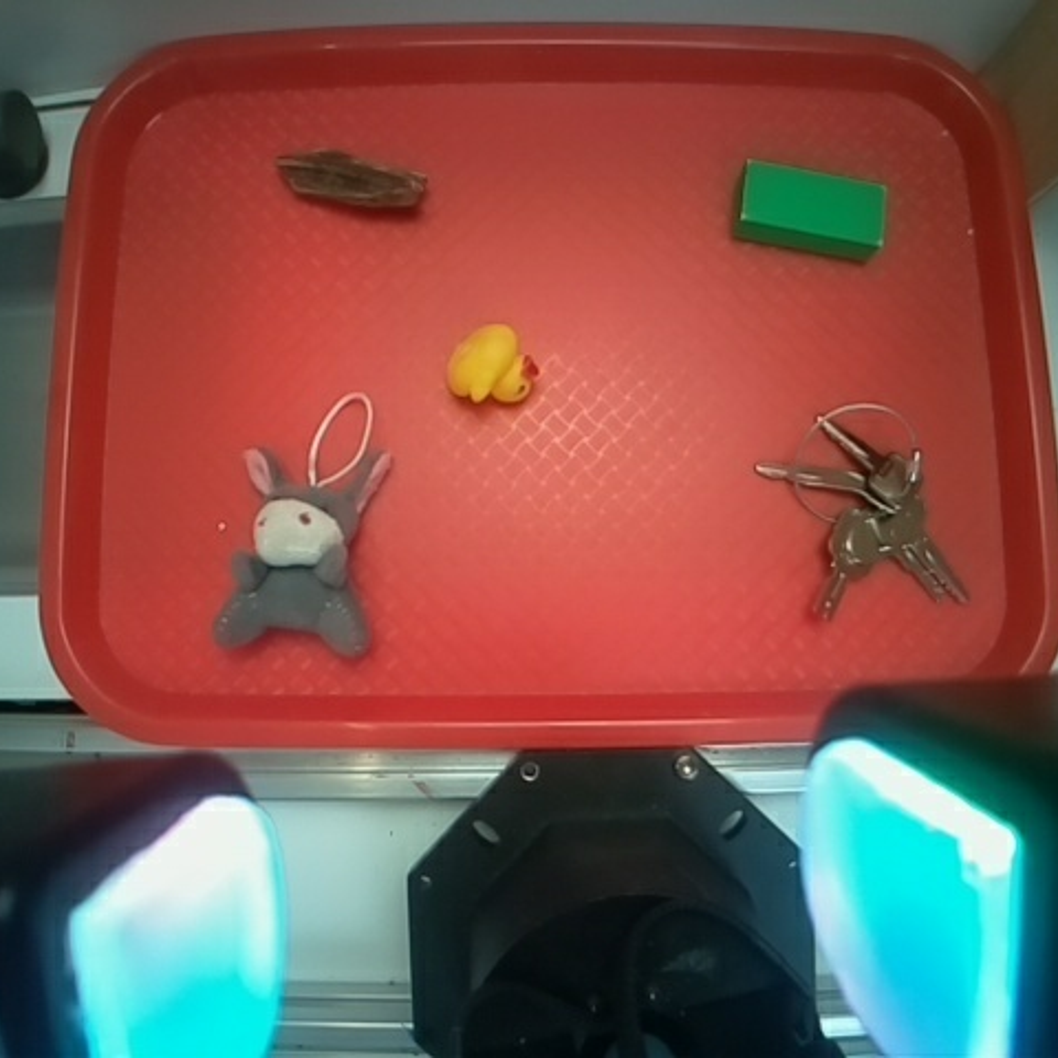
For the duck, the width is 3 cm.
